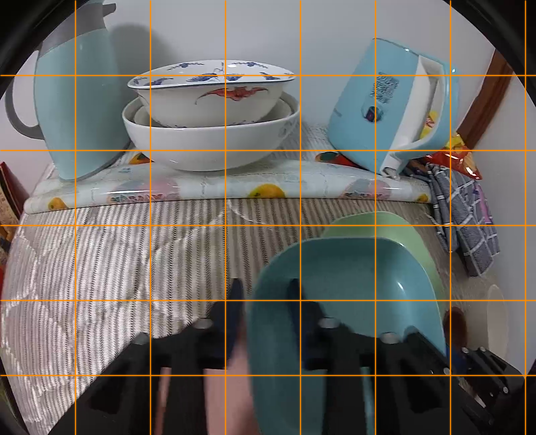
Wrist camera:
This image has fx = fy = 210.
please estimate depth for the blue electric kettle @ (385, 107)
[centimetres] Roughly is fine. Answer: Approx. 19 cm.
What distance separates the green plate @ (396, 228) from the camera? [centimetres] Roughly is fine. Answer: Approx. 19 cm.
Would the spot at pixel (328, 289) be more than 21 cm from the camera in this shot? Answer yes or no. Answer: No.
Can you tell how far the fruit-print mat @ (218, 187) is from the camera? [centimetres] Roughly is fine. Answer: Approx. 19 cm.
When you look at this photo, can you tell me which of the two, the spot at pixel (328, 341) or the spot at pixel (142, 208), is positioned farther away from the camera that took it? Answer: The spot at pixel (142, 208).
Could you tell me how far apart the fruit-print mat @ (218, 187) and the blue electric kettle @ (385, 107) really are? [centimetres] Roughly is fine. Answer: Approx. 23 cm.
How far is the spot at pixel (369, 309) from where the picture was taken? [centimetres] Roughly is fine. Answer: Approx. 12 cm.
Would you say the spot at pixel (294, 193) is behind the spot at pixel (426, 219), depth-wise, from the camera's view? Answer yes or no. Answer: No.
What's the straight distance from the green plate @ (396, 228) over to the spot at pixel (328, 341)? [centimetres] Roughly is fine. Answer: Approx. 18 cm.
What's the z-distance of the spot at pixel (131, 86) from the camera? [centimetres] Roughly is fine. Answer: Approx. 12 cm.
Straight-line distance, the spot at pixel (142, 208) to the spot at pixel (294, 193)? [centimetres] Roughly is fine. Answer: Approx. 15 cm.
